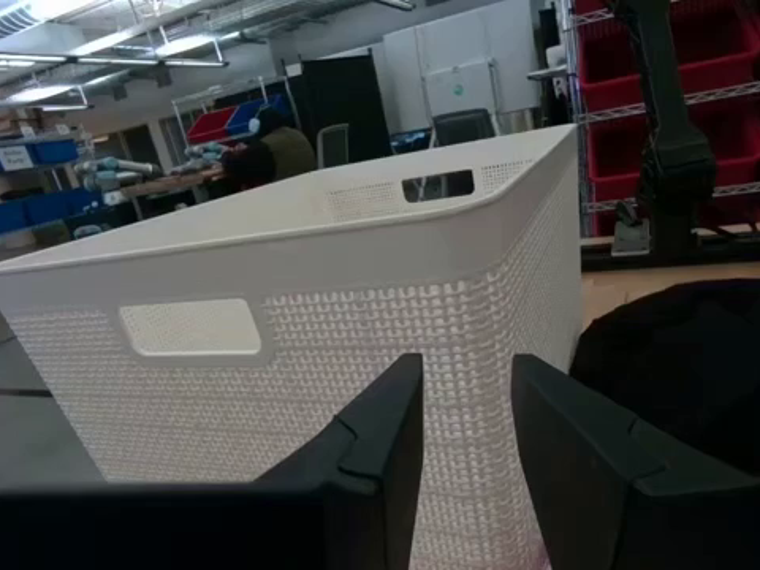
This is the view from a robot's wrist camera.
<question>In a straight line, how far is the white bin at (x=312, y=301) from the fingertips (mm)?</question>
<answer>81 mm</answer>
